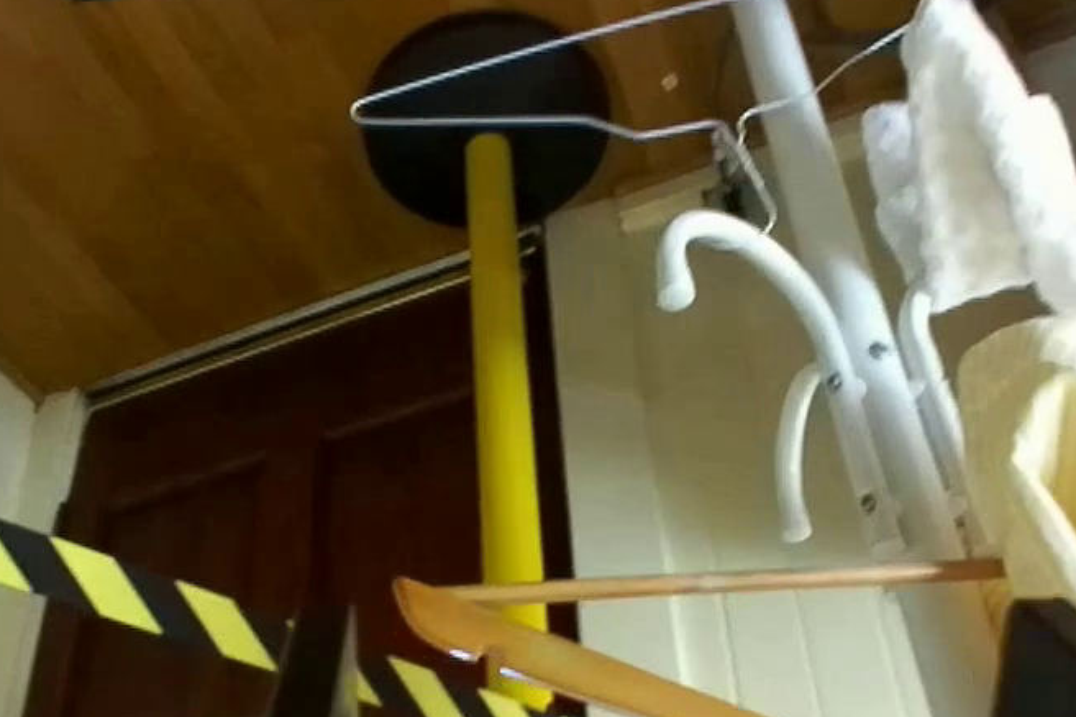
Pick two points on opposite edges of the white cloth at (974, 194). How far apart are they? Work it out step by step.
True span ~ 11.7 cm
Edges: (890, 249), (1067, 135)
Span in the image = sqrt((1067 - 890)**2 + (249 - 135)**2) = 211 px
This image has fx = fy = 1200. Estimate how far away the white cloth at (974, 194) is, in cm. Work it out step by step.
Distance = focal length * true span / span in the image = 1200 * 11.7 / 211 = 66.5 cm
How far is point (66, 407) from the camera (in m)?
2.102
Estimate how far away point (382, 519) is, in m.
1.717
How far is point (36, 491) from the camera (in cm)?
200.9
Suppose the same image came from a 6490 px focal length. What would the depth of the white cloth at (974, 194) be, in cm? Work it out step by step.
Distance = focal length * true span / span in the image = 6490 * 11.7 / 211 = 359.9 cm
